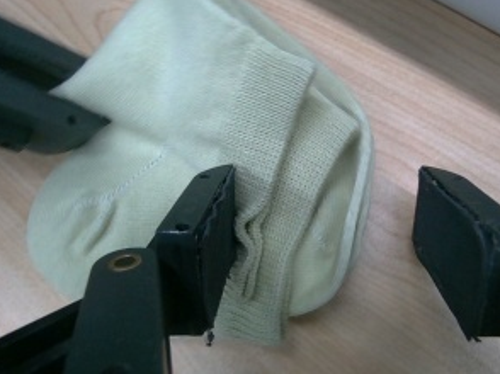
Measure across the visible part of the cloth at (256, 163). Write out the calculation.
True size ≈ 7.3 cm
Edge pixels: (109, 125), (368, 192)
Size in the image = √((368 - 109)² + (192 - 125)²) = 268 px
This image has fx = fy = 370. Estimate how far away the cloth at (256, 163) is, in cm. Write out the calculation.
Distance from the camera = focal length · true size / size in the image = 370 · 7.3 / 268 = 10.1 cm
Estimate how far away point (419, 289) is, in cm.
10.8
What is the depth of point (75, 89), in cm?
9.8
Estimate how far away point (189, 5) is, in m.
0.095
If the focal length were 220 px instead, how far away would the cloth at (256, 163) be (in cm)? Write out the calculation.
Distance from the camera = focal length · true size / size in the image = 220 · 7.3 / 268 = 6.0 cm
